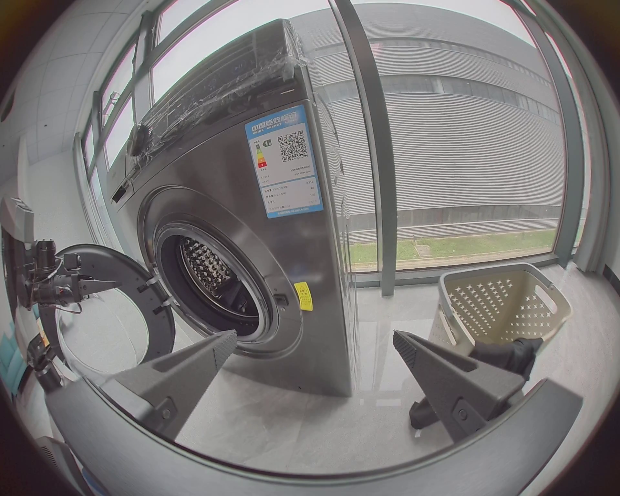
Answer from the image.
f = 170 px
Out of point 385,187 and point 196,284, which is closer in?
point 196,284
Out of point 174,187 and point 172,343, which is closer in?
point 174,187
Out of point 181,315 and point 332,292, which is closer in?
point 332,292
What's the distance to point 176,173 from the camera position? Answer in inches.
7.6 inches
